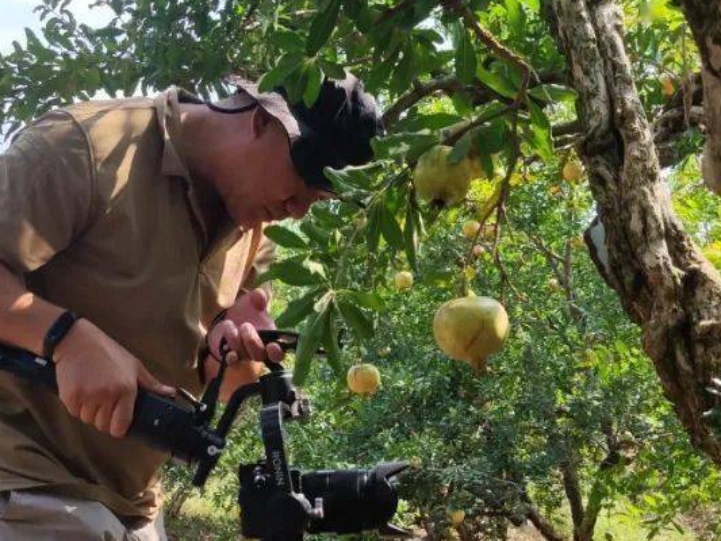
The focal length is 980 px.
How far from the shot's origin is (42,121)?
1565mm

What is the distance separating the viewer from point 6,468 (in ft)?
4.82

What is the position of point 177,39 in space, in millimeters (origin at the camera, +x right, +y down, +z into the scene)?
(-415, -522, 2210)

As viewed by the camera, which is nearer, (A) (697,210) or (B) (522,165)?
(B) (522,165)

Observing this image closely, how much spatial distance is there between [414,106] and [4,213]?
110 centimetres

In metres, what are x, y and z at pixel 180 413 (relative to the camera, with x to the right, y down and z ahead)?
(-0.26, 0.21, 1.40)

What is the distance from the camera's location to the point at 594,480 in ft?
13.2

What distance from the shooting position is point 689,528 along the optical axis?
5663mm

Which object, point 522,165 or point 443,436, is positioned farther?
point 443,436

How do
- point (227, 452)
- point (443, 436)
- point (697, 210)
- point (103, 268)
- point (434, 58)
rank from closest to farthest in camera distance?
point (434, 58), point (103, 268), point (697, 210), point (443, 436), point (227, 452)

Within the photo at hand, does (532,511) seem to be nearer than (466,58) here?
No

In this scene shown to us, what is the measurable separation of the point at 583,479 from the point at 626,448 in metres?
0.54

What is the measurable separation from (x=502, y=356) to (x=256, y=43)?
6.77 ft

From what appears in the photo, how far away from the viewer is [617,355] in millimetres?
3583

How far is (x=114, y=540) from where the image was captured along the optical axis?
1601 millimetres

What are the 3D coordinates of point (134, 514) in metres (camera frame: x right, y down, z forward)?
(-0.40, 0.43, 1.70)

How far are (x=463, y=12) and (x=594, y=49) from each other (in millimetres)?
405

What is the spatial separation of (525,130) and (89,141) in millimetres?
680

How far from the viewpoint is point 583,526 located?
170 inches

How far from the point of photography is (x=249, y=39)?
248cm

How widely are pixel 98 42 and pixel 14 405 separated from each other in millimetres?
1255

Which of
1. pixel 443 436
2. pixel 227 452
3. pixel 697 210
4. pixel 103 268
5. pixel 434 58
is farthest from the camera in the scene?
pixel 227 452

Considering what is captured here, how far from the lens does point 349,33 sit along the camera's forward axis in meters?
1.50
